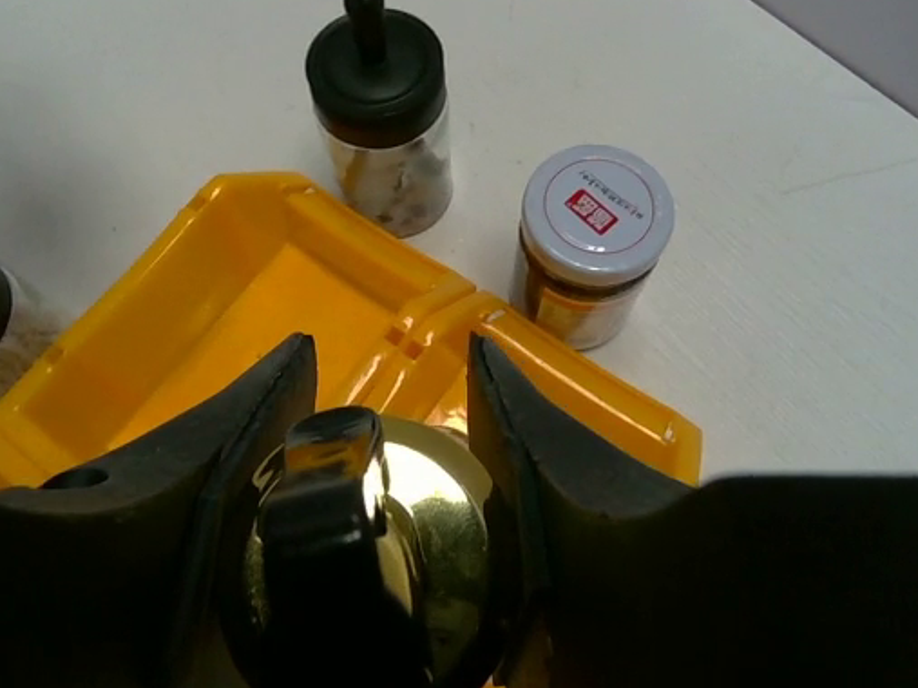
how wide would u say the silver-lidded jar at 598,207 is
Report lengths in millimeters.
Around 58 mm, I'd say.
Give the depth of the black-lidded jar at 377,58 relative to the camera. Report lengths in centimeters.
It's about 30 cm away.
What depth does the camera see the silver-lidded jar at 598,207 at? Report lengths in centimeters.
Looks like 29 cm.
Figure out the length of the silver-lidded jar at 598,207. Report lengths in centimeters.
Probably 9 cm.
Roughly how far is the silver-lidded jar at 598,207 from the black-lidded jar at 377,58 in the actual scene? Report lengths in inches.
Close to 4 in.
